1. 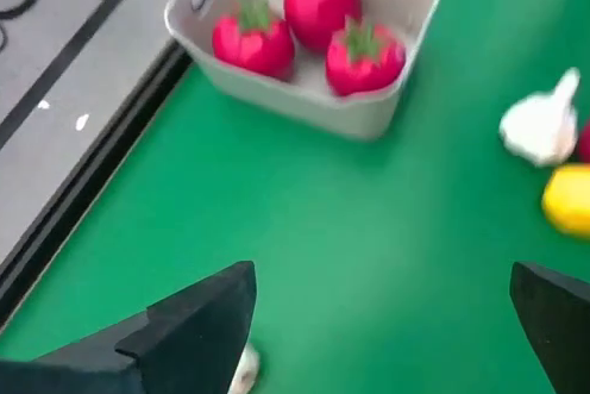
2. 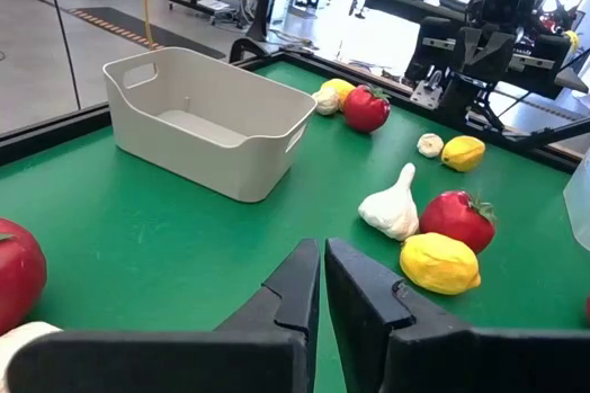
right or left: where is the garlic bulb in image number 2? right
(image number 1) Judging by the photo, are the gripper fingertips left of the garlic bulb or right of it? left
